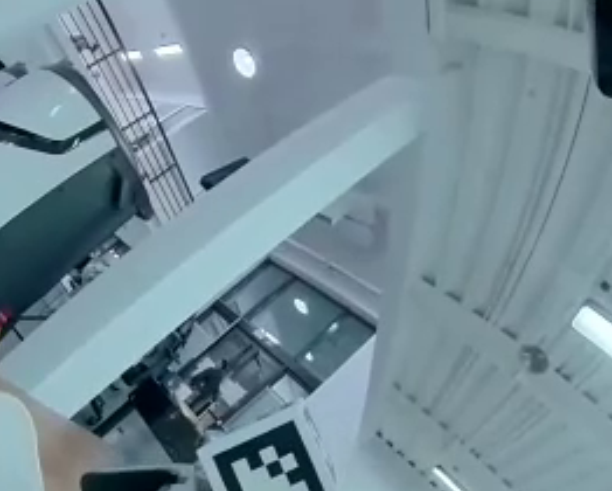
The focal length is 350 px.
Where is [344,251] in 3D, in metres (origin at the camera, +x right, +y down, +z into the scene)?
(0.733, 0.102, 7.090)

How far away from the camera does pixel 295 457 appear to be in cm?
17.4

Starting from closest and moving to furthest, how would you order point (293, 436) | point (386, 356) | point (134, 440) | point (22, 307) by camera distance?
point (293, 436)
point (22, 307)
point (134, 440)
point (386, 356)

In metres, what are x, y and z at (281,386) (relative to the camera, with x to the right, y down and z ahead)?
(-0.352, 2.460, 5.947)

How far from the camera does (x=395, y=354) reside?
352.6 cm

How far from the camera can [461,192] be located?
2.334 meters

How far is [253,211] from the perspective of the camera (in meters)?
1.193

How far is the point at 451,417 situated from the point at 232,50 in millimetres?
6284

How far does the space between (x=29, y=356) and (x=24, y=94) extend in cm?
88.9

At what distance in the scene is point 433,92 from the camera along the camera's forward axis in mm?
1843

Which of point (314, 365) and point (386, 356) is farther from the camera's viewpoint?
point (314, 365)

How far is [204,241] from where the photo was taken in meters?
1.096

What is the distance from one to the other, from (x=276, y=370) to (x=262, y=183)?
5.432 metres

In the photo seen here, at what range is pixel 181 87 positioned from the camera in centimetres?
711.1

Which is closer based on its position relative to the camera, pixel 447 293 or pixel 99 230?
pixel 99 230

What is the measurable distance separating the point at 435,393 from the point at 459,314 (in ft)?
4.354

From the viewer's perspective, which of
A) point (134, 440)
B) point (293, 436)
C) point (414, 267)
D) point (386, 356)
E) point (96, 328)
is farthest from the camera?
point (386, 356)

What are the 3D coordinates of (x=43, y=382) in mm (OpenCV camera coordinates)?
(-738, 353, 759)

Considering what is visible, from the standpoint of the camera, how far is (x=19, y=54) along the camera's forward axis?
14.113 feet

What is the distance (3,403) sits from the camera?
179 mm

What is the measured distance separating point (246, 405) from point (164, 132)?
5.621 metres

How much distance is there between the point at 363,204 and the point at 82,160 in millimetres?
5444

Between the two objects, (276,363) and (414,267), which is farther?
(276,363)
